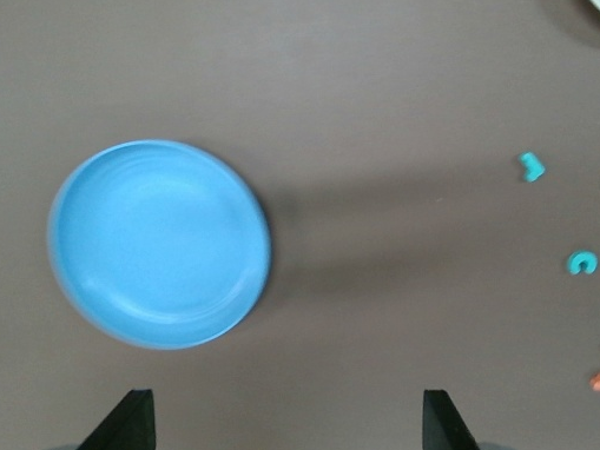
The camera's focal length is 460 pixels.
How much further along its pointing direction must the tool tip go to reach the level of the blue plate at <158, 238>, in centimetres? Approximately 26.9 centimetres.
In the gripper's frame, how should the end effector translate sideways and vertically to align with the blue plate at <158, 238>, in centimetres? Left 14.1 centimetres, then up 2.8 centimetres.
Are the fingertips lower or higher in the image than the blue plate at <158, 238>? Lower.
